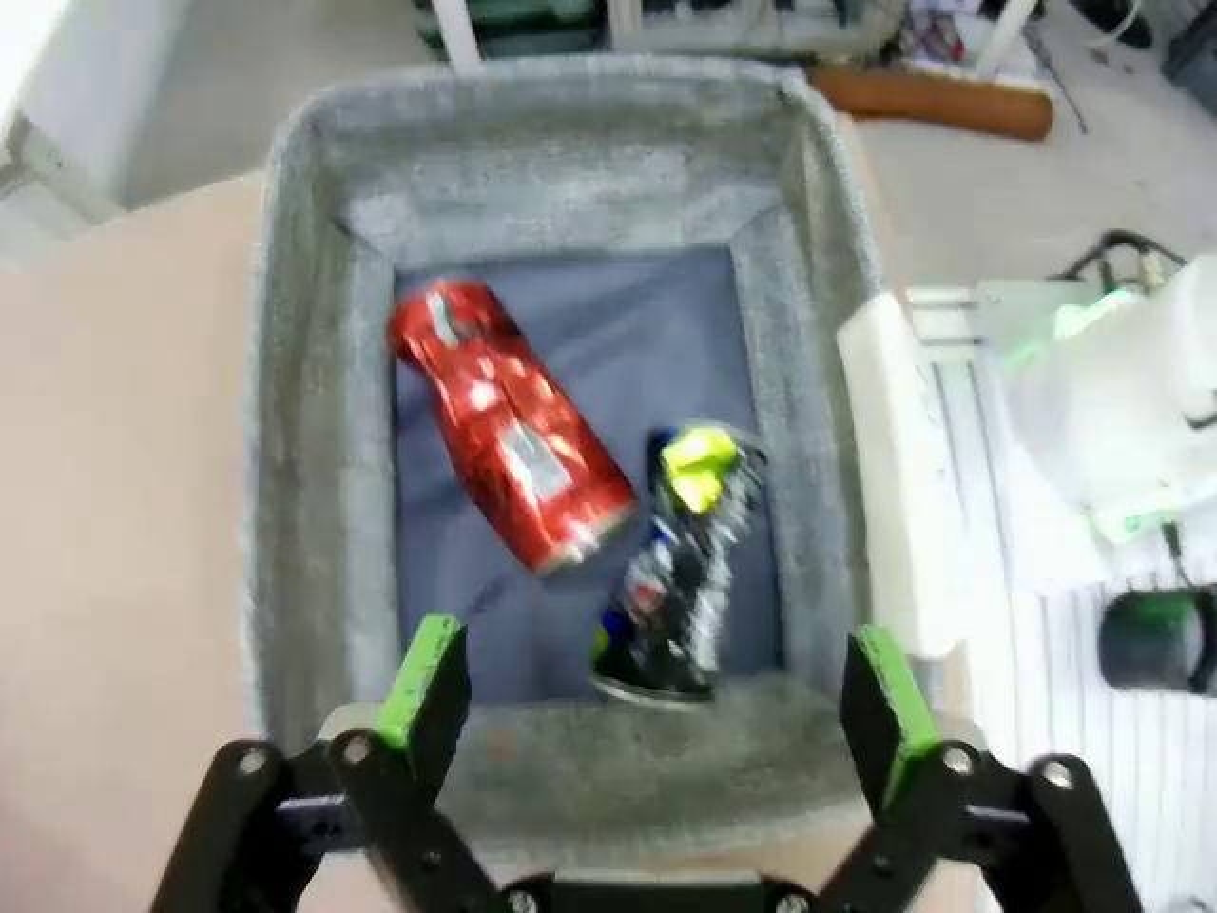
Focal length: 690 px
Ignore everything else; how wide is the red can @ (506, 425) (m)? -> about 0.050 m
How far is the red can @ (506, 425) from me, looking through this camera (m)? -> about 0.255 m
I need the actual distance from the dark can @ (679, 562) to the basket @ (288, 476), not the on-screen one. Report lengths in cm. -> about 14.5 cm
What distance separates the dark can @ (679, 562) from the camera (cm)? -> about 24.6 cm
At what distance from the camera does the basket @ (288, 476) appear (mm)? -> about 231 mm
